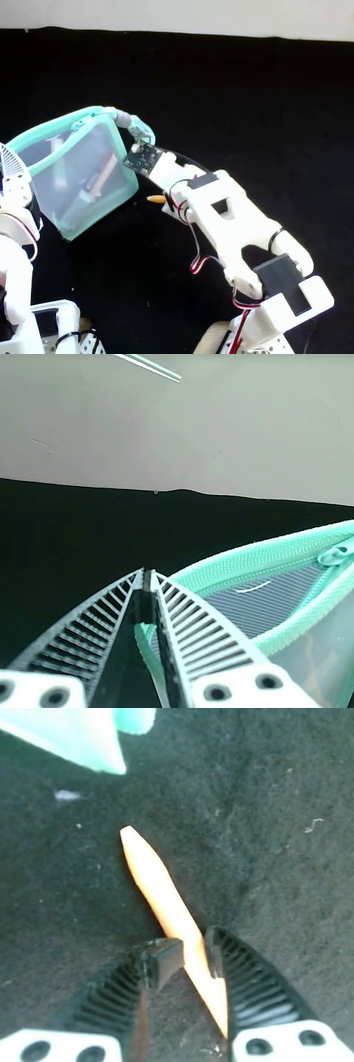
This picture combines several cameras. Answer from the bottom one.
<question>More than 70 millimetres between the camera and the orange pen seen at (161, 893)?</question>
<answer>yes</answer>
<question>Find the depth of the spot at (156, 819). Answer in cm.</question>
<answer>approximately 13.2 centimetres</answer>
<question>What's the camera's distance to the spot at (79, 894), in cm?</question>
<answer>approximately 13.4 centimetres</answer>
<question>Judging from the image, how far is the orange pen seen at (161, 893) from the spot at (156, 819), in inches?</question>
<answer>approximately 1.2 inches</answer>
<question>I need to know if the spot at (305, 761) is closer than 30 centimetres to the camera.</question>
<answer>yes</answer>
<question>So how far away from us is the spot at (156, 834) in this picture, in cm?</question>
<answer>approximately 13.3 centimetres</answer>
